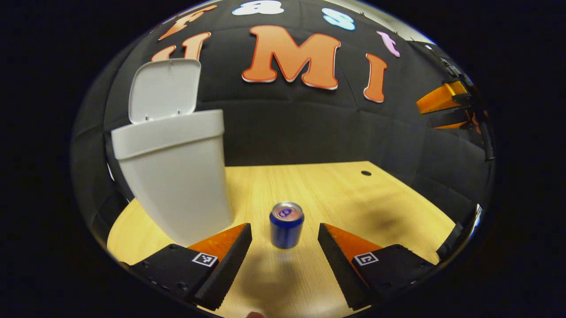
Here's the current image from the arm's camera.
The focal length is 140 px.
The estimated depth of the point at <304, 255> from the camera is 20.0 centimeters.
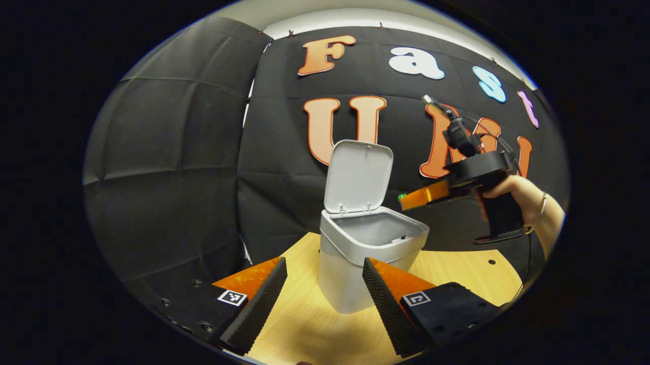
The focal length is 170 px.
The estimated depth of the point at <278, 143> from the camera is 68.9 centimeters.
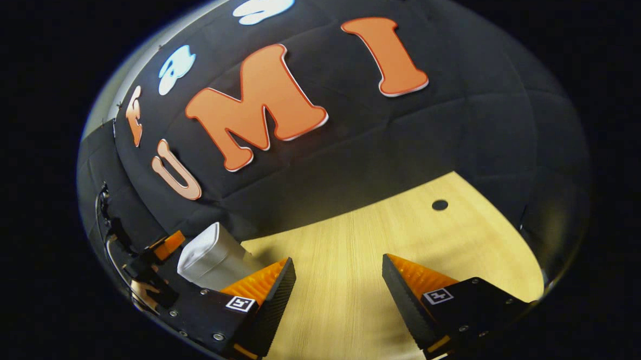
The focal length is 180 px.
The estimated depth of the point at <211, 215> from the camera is 68.7 centimeters.
